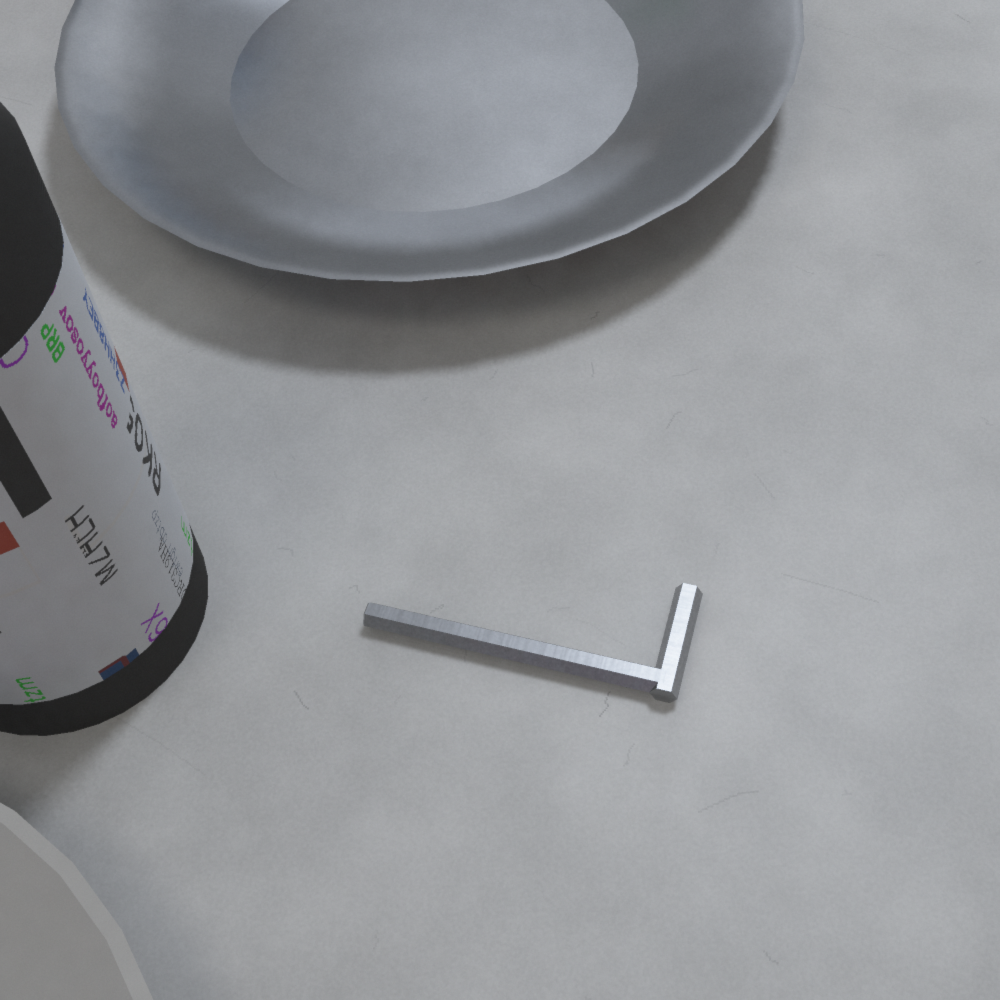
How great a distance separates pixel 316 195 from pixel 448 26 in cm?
8.3

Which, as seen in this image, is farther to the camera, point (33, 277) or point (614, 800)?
point (614, 800)

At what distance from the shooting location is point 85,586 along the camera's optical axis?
25.5cm

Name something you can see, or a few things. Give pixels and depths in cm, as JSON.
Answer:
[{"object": "hex key", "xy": [558, 656], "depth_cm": 28.6}]

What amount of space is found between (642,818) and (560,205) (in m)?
0.17

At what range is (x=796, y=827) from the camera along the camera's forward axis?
0.27 meters

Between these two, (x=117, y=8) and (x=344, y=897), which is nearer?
(x=344, y=897)

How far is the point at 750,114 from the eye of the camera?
0.36 m

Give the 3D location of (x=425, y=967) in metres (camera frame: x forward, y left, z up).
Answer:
(0.255, 0.014, -0.089)

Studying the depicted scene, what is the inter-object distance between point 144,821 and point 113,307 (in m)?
0.15

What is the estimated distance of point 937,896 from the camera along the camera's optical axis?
0.846 feet

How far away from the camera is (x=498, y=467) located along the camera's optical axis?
323mm

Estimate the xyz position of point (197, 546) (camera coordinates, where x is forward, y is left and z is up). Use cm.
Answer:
(30.5, 6.9, -1.1)

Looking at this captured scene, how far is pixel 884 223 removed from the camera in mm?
364

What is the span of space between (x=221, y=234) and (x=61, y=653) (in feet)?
0.42

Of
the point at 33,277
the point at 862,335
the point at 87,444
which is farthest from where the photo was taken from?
the point at 862,335

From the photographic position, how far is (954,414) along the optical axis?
325mm

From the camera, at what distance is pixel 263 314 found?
1.170ft
